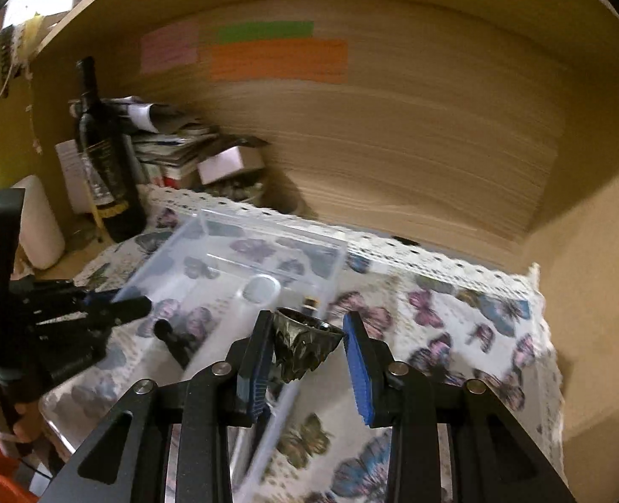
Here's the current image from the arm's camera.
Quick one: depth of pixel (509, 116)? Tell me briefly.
Roughly 22.7 cm from the viewpoint.
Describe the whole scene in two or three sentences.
A wooden surface with a wooden back panel is covered by a lace-edged cloth printed with butterflies, and a clear plastic container holding a few items sits on it. A gripper in the foreground holds a small dark metallic object, while another black mechanical arm reaches in from the left. A dark bottle and a pile of papers stand at the back left, and pink, green and orange strips are stuck to the panel.
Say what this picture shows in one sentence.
A black gripper with blue inner pads holds a small dark metallic cup-shaped object above a clear plastic container on a butterfly-patterned cloth.
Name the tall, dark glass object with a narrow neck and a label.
A wine bottle
